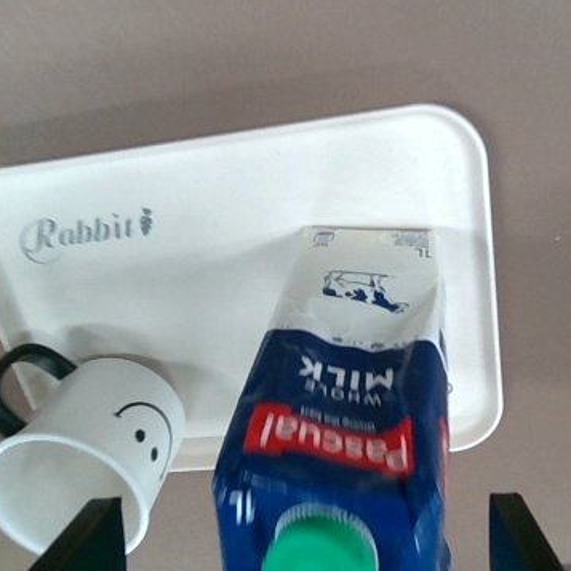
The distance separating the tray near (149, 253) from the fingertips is 240 mm.
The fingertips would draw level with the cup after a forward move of 163 mm.
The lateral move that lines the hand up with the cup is 118 mm to the left.
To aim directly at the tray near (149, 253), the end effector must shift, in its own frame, up.
